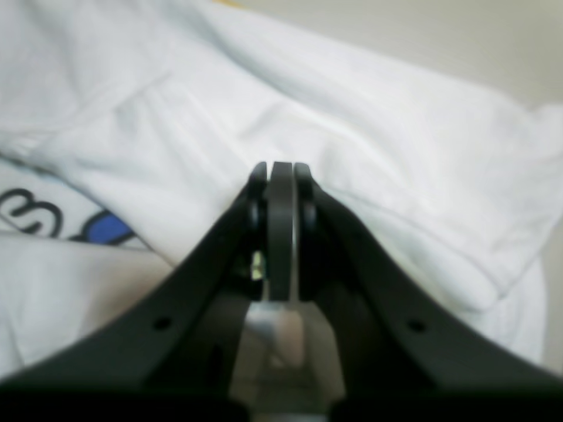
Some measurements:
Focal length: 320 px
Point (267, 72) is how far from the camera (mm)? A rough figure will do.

The depth is 172 millimetres.

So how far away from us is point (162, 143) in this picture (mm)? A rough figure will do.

158 millimetres or so.

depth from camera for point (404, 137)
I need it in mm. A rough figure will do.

It's 169 millimetres away.

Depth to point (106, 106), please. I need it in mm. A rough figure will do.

Somewhere near 162 millimetres.

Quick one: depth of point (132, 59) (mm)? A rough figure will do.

The depth is 168 millimetres.

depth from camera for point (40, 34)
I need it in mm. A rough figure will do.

168 millimetres.

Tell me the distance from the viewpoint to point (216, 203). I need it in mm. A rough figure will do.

156 millimetres from the camera.

